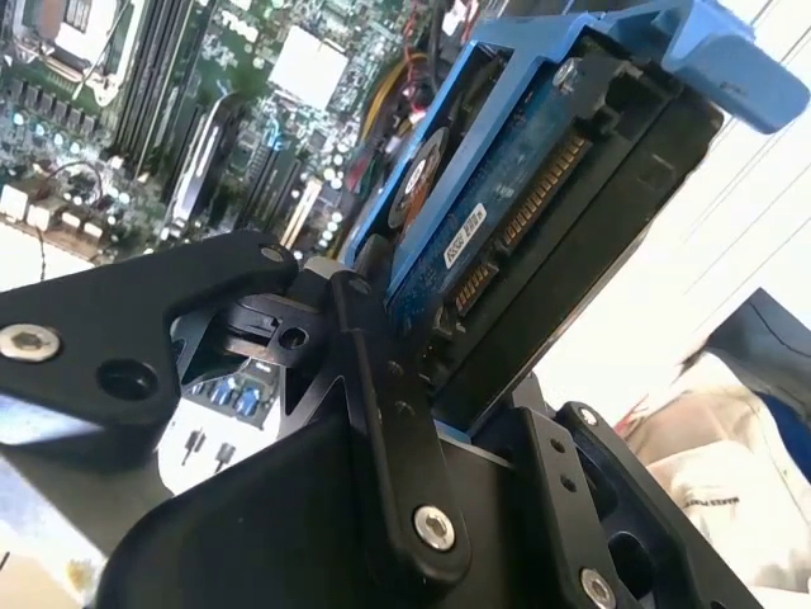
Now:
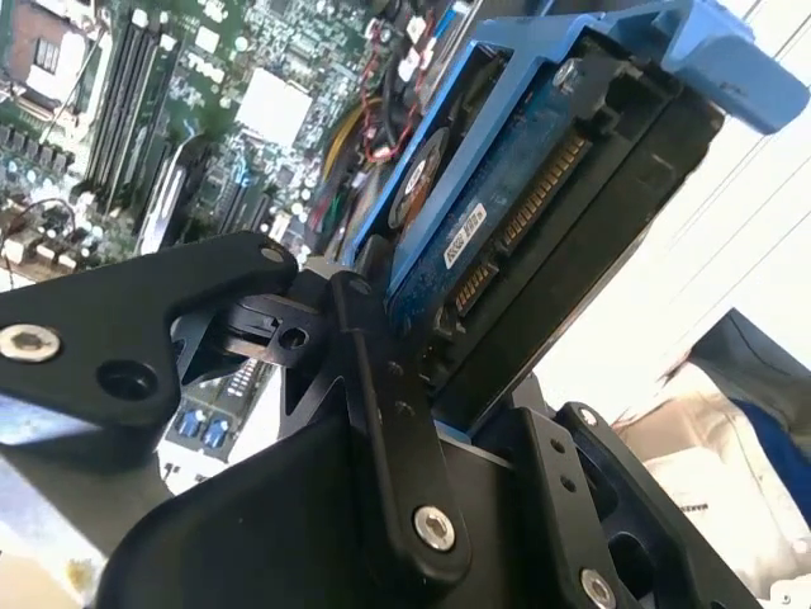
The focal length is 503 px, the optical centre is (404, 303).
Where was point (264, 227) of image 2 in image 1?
[295, 194]
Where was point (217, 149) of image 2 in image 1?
[249, 111]
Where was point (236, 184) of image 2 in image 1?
[268, 148]
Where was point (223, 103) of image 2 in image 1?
[256, 63]
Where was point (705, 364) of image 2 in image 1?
[722, 354]
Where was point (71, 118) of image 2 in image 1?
[101, 79]
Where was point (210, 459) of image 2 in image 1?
[244, 425]
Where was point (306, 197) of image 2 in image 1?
[338, 162]
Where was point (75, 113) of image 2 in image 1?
[104, 74]
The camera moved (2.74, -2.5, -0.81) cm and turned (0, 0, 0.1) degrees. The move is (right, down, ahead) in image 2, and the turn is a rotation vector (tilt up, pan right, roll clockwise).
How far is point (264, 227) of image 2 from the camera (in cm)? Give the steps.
In image 1: (295, 194)
Lens distortion: small
Without the rotation = (295, 194) rotated by (0, 0, -0.1) degrees = (295, 194)
Shift in y = 194 − 227 = -33 px
Pixels from centre = 194 − 303 = -109 px
Depth = (focal length × move down − pixels from centre × move ahead) ÷ shift = (503 × (-2.5) − (-109) × (-0.81)) ÷ (-33) = (-1257.5 − 88.29) ÷ (-33) = -1345.79 ÷ (-33) = 40.8 cm
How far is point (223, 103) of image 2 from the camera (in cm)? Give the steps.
In image 1: (256, 63)
Lens distortion: small
Without the rotation = (256, 63) rotated by (0, 0, -0.1) degrees = (256, 63)
Shift in y = 63 − 103 = -40 px
Pixels from centre = 63 − 303 = -240 px
Depth = (focal length × move down − pixels from centre × move ahead) ÷ shift = (503 × (-2.5) − (-240) × (-0.81)) ÷ (-40) = (-1257.5 − 194.4) ÷ (-40) = -1451.9 ÷ (-40) = 36.3 cm
